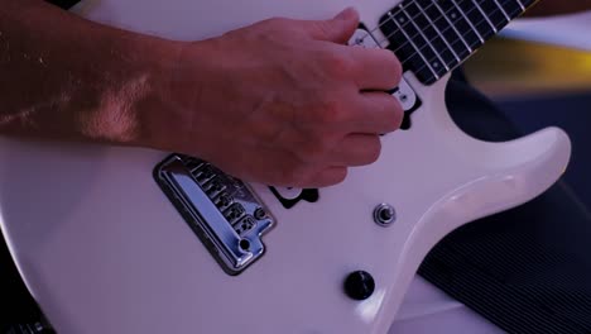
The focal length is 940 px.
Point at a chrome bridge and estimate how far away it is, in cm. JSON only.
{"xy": [216, 210], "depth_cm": 58.2}
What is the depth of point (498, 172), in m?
0.62
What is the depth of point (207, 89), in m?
0.53
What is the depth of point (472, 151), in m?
0.62
